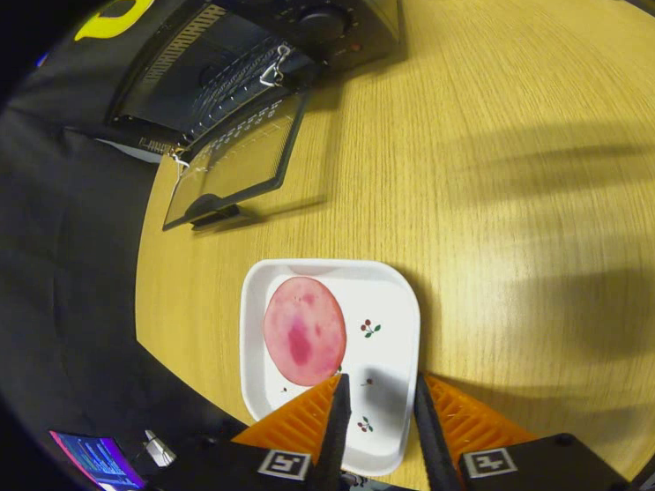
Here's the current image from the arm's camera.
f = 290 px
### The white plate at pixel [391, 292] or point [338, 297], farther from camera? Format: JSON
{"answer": "point [338, 297]"}

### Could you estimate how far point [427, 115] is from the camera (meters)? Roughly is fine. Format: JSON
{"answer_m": 0.17}

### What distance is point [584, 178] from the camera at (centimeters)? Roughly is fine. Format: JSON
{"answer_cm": 10}

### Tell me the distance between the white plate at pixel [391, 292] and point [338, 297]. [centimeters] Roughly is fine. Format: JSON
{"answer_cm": 4}

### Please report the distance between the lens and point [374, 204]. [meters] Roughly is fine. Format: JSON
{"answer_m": 0.18}

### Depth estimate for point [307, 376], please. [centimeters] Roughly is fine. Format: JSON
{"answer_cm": 18}

